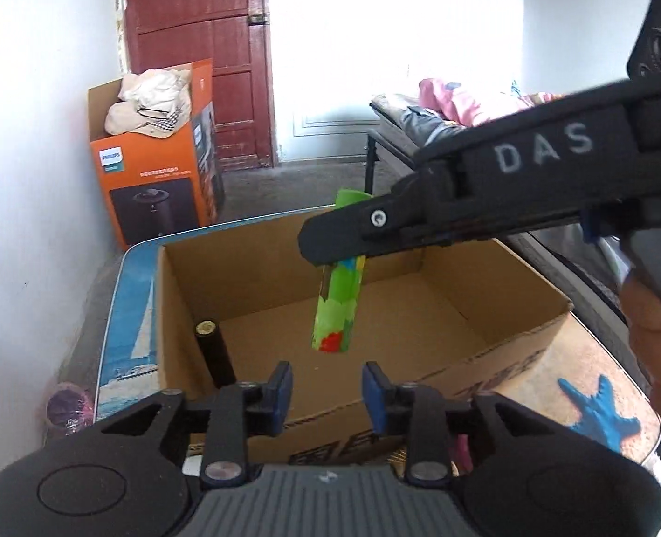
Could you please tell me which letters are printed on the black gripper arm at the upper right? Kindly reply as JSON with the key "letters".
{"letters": "DAS"}
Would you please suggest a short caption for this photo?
Gripper holding a green tube over a cardboard box
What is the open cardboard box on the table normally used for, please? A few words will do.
Storing or shipping things
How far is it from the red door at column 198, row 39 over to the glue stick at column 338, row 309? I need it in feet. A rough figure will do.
Roughly 7 feet
